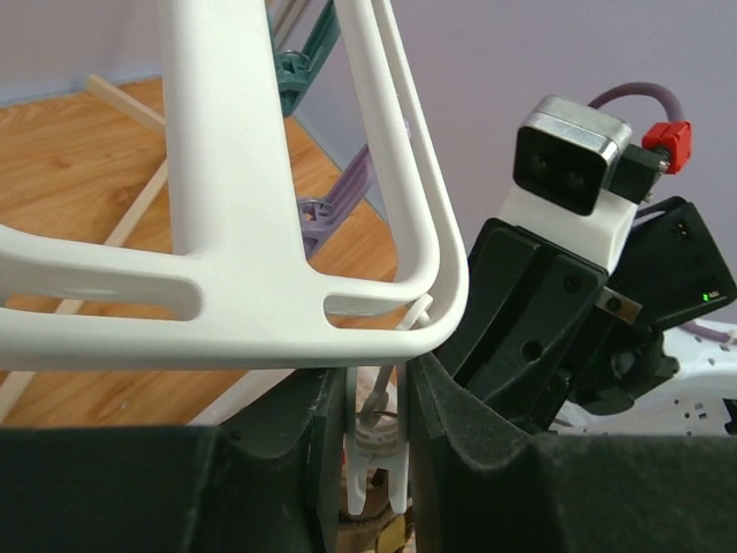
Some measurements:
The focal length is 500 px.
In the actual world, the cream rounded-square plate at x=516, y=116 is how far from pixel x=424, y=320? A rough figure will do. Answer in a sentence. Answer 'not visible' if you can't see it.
not visible

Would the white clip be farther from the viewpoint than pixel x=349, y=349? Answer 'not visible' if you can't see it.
Yes

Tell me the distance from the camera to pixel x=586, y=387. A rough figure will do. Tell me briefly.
Around 32 cm.

